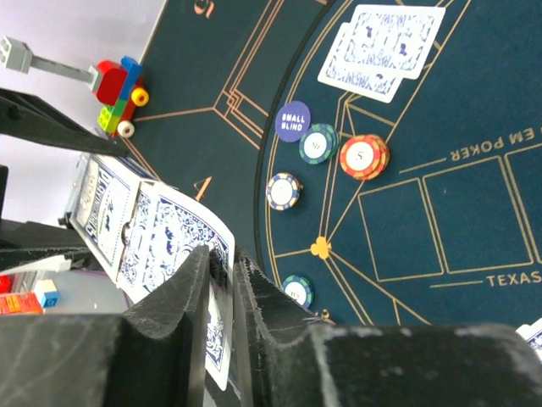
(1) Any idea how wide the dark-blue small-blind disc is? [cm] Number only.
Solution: 4.5
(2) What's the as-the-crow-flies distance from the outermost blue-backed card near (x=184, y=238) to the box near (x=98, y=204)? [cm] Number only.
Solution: 9.7
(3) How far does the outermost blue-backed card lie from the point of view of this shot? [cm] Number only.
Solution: 16.9
